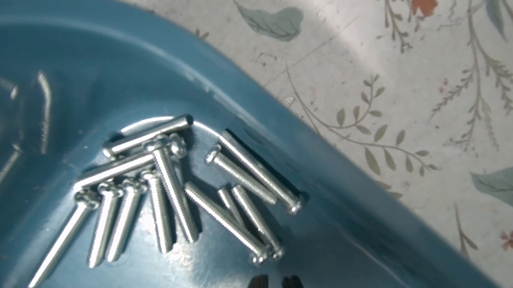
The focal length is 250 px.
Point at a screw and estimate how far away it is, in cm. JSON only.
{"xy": [85, 199], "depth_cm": 9.6}
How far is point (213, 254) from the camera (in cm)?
10.8
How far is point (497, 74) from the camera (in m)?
0.117
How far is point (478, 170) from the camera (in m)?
0.120
